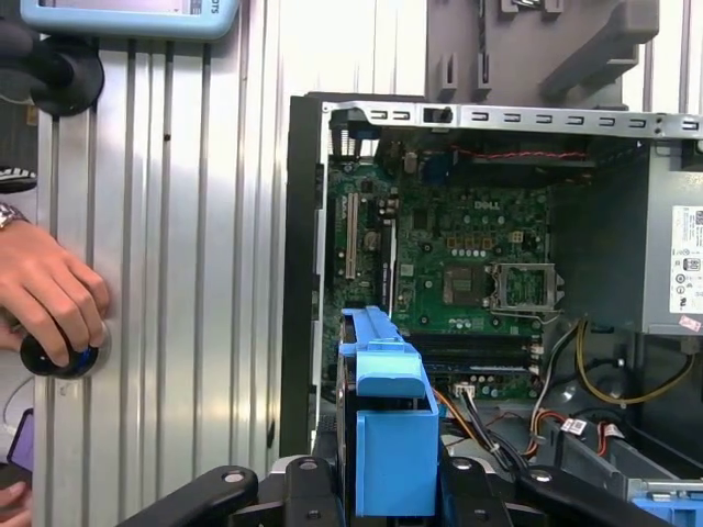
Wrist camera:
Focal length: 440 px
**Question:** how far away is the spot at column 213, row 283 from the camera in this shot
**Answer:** That's 469mm.

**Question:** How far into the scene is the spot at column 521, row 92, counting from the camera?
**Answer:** Looks like 462mm.

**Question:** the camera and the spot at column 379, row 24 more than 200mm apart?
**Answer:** Yes

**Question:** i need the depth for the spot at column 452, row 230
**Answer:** That's 451mm.

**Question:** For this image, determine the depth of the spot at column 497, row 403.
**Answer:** Approximately 460mm.

